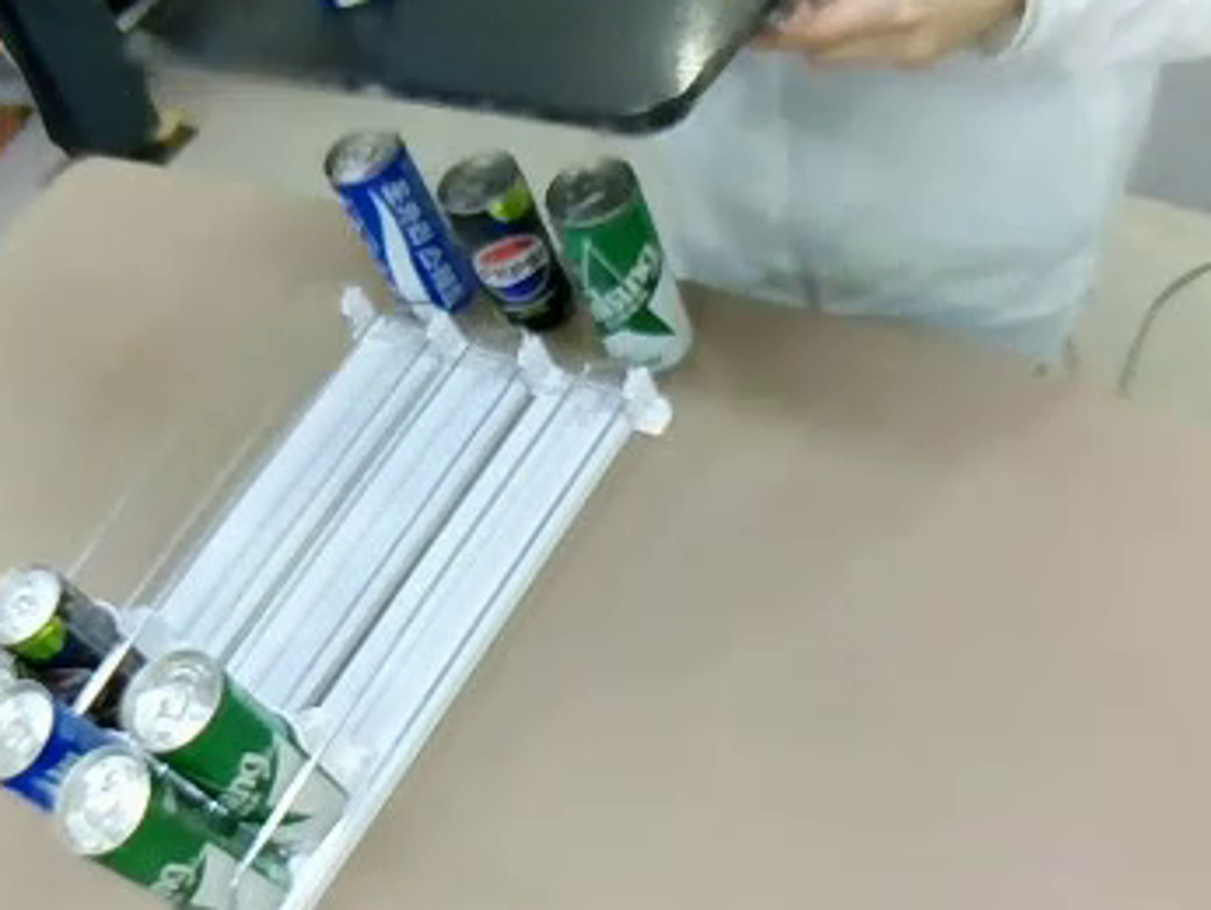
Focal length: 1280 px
Hey, how wide's the green can at [614, 250]?

0.051 meters.

From the green can at [614, 250], how far is the white can rack at [355, 575]?

0.235 meters.

